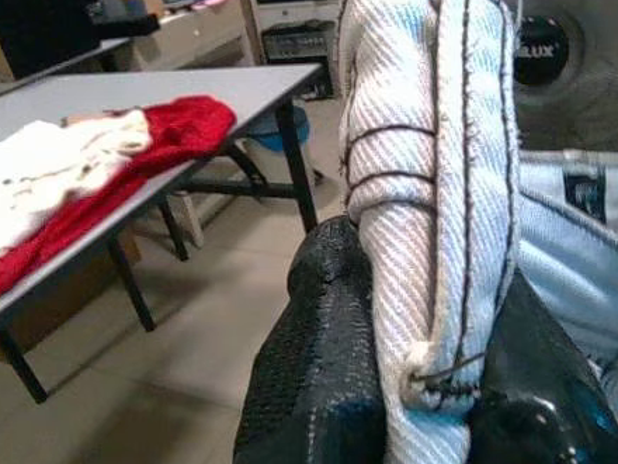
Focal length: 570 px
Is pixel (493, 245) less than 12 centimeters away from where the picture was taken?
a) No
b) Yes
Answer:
b) Yes
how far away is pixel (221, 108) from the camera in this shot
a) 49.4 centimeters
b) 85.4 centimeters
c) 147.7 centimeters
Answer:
b) 85.4 centimeters
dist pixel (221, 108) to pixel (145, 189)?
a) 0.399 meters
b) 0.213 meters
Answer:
b) 0.213 meters
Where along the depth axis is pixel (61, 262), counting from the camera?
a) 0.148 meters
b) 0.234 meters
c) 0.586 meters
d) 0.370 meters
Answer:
c) 0.586 meters
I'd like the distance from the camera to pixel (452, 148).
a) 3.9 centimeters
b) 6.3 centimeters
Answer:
b) 6.3 centimeters
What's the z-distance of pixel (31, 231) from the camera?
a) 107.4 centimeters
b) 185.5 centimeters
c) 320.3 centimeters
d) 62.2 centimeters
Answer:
d) 62.2 centimeters
